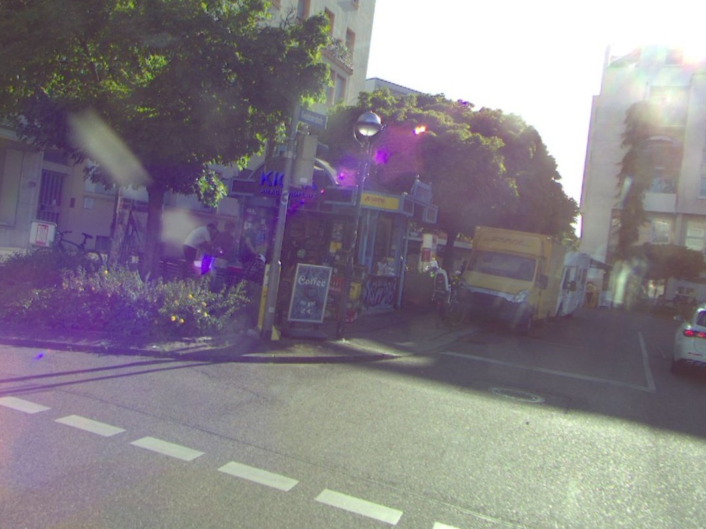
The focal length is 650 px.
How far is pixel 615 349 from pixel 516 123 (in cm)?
1271

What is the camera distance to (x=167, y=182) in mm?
9398

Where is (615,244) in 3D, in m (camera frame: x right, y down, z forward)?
(18.10, -1.41, 49.19)

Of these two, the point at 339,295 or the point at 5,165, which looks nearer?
the point at 339,295

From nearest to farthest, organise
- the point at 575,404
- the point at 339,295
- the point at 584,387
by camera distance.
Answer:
1. the point at 575,404
2. the point at 584,387
3. the point at 339,295

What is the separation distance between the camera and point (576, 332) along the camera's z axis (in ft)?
72.4

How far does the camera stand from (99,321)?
8178 millimetres

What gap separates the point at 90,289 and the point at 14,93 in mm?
3328

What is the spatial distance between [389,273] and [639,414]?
27.6 ft

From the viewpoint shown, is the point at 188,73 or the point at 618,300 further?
the point at 618,300

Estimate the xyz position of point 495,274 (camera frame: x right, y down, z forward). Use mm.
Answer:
(3787, 227, 18607)

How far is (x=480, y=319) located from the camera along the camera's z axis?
1867cm

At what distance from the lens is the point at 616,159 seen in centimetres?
4890

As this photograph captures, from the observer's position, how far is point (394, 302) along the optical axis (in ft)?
58.9

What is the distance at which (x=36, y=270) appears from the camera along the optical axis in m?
8.45

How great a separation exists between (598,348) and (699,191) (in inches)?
1331

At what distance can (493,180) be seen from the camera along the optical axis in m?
20.5

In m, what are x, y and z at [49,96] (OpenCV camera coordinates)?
(-4.54, -2.42, 9.17)

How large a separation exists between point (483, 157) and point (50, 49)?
13.8 m

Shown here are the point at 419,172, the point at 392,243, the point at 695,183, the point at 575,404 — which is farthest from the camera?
the point at 695,183

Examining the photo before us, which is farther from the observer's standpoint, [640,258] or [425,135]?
[640,258]

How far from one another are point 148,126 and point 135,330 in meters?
2.68

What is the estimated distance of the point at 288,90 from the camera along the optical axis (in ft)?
31.4
